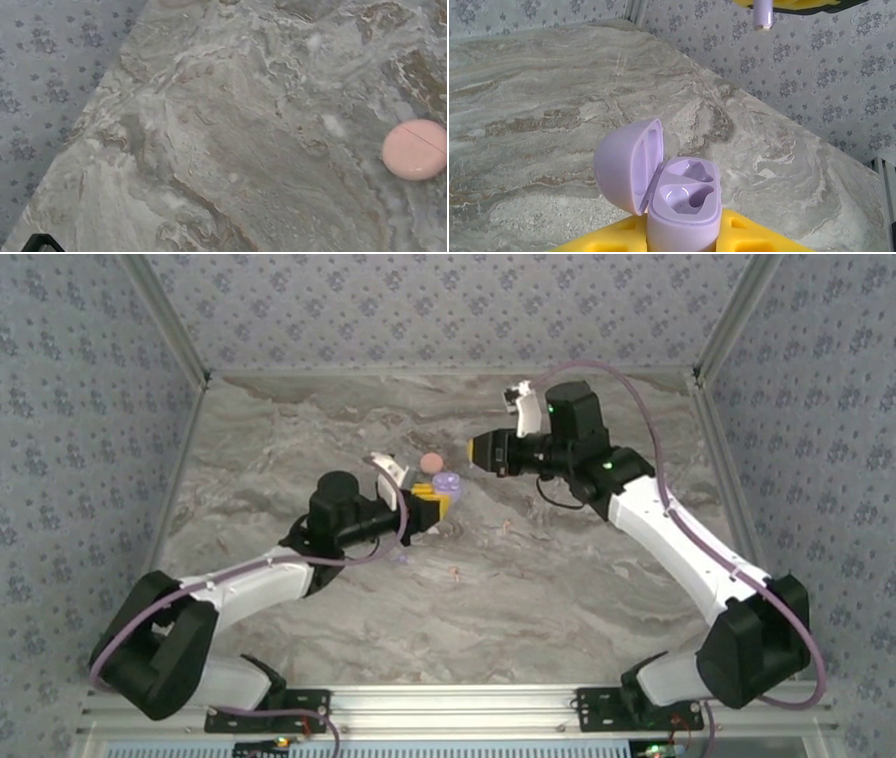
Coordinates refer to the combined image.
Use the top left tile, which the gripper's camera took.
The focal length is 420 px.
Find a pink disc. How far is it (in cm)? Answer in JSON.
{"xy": [418, 148], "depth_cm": 31.8}
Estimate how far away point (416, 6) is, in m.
0.394
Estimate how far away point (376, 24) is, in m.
0.412
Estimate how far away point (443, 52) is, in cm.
35.8
